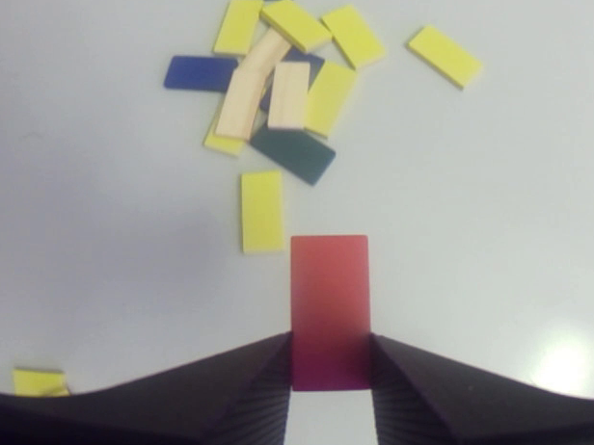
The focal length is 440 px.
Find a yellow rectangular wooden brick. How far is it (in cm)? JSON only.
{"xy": [261, 182], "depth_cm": 22.7}
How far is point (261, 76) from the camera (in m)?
0.233
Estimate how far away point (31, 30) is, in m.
0.257
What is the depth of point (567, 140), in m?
0.234
